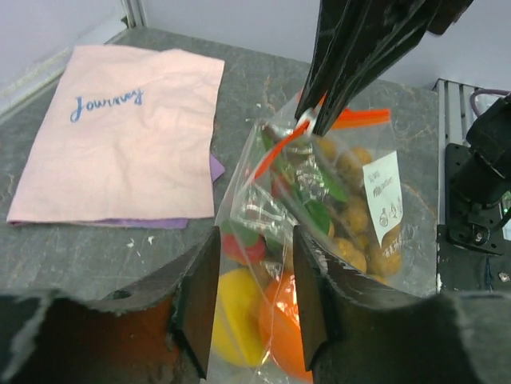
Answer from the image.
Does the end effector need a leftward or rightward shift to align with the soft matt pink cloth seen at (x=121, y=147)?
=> left
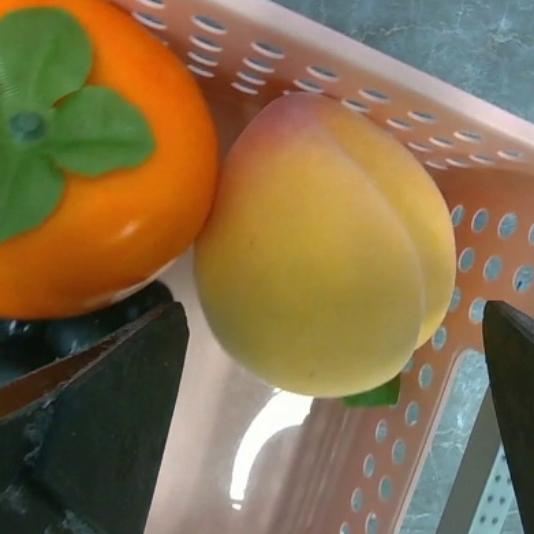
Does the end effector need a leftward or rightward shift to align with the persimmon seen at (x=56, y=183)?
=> left
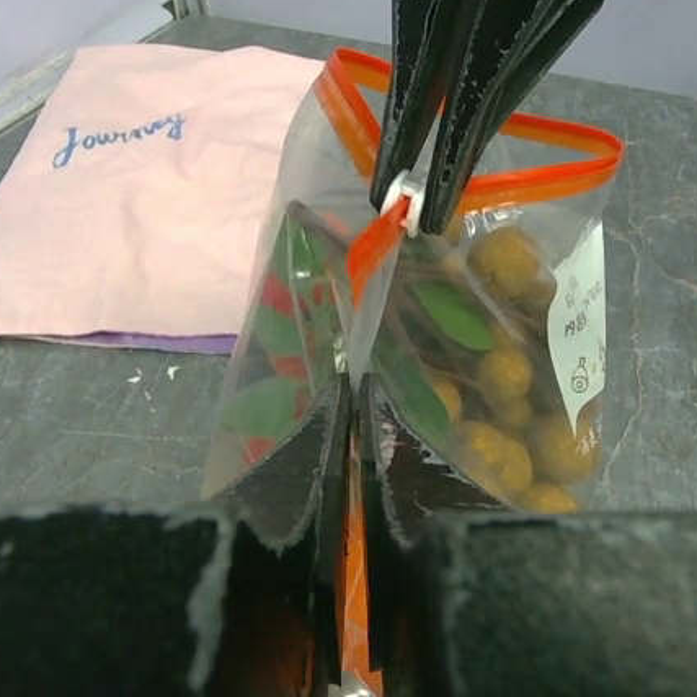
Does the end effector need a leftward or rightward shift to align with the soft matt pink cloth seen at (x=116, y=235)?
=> left
